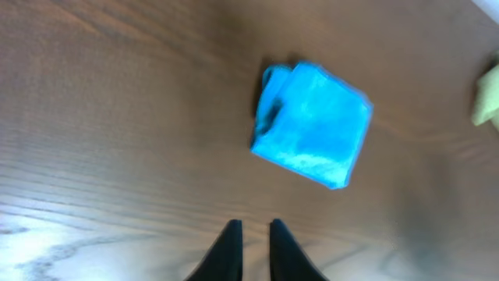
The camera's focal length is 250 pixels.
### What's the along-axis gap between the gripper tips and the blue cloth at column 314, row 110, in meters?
It's 0.216m.

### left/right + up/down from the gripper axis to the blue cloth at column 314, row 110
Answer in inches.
You'd move 3.0in right and 1.1in down.

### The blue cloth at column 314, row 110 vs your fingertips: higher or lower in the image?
In the image, the blue cloth at column 314, row 110 appears higher than the fingertips.

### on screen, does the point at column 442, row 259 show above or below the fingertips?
The point at column 442, row 259 appears below the fingertips in the shot.

